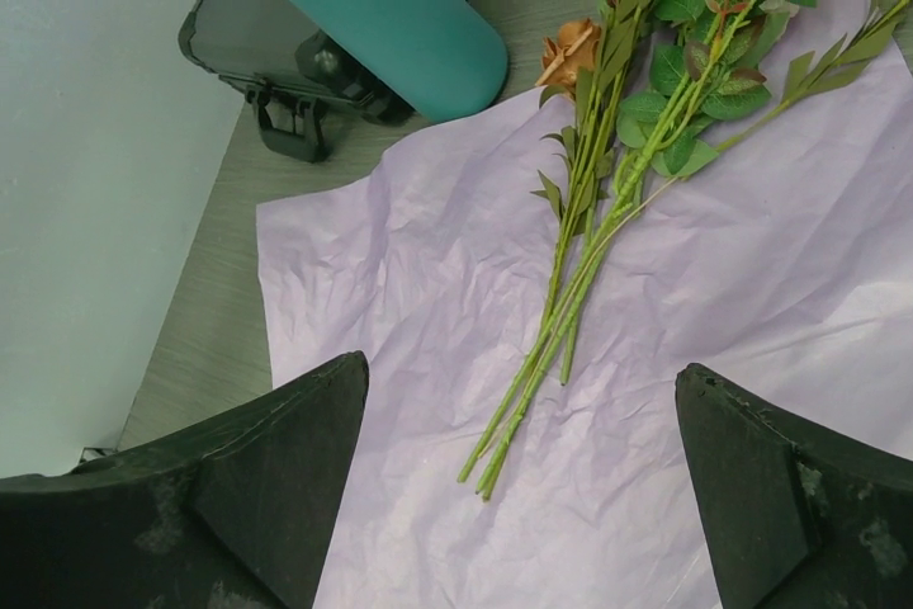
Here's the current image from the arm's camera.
### In the camera view, which side of the teal vase, left or right, faces away from the gripper?
Left.

### From the camera's view, to sweep the teal vase away from the gripper, do you sweep to the left?
Yes.

